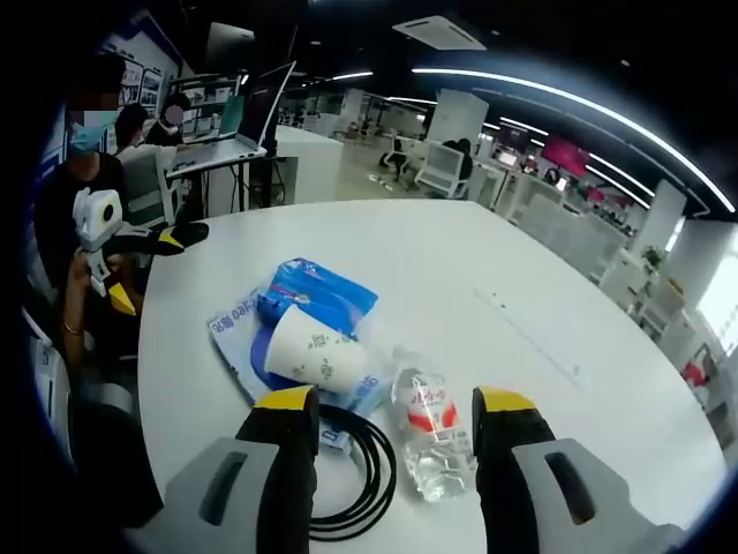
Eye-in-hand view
(1) Checking: how far is the point at (x=355, y=305) from my camera right now, in mm? Just the number.
Solution: 285
(2) Quick sanity check: the point at (x=324, y=148) more than 920 millimetres out from the camera? Return a boolean.
Solution: true
(3) Which has the lower depth value, the point at (x=559, y=140) or the point at (x=351, y=387)?
Solution: point at (x=351, y=387)
